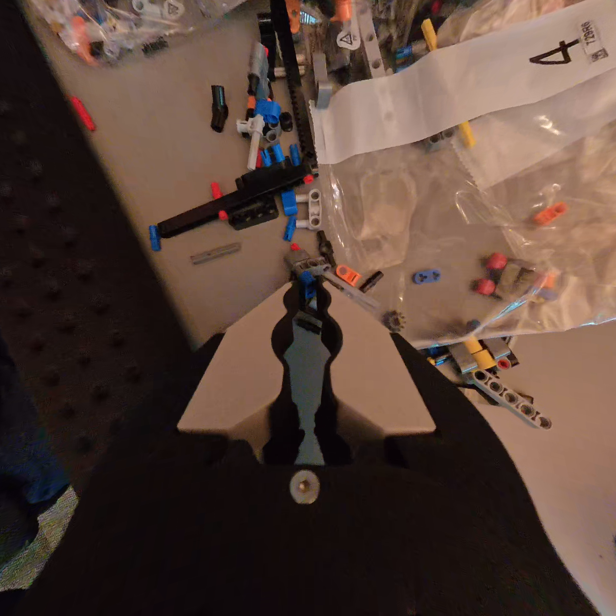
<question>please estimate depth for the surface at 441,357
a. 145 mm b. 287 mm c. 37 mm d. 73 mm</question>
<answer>a</answer>
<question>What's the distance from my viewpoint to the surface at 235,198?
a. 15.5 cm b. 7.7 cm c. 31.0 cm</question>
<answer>a</answer>
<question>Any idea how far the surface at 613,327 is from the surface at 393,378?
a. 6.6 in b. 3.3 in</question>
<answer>a</answer>
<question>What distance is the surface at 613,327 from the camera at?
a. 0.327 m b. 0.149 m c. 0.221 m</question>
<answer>b</answer>
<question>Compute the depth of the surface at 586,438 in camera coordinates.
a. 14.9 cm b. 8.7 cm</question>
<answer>a</answer>
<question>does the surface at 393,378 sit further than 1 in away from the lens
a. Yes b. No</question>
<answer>a</answer>
